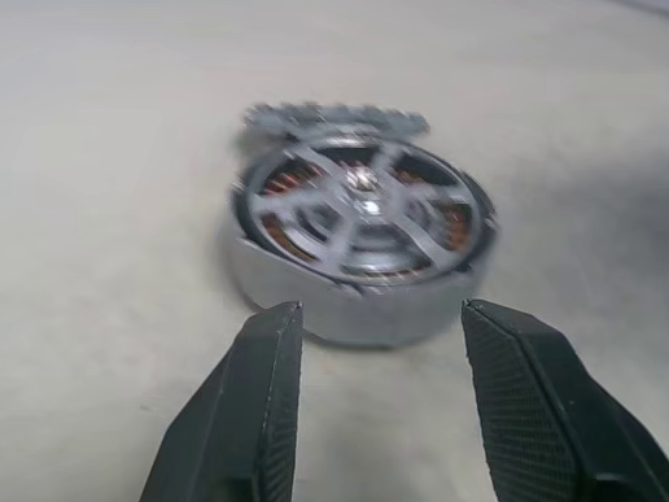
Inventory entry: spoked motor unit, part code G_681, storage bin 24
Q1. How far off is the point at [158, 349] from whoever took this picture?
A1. 14.8 centimeters.

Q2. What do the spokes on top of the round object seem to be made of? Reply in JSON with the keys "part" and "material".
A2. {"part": "spokes", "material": "metal"}

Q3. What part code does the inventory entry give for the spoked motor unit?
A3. The part code given is G_681.

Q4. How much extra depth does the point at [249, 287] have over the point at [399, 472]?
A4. 3.9 centimeters.

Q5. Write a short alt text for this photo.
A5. A round, spoked metal part sits on a pale surface in front of two dark gripper fingers.

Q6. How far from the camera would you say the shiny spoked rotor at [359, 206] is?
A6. 17.6 centimeters.

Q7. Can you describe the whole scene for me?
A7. A round, silvery part that looks like an electric motor rests on a plain, pale surface, with copper-coloured parts showing between the spokes on its top. A bumpy grey piece is at its far side, and two dark, ridged gripper fingers reach in from the bottom of the view. The picture is somewhat blurry.

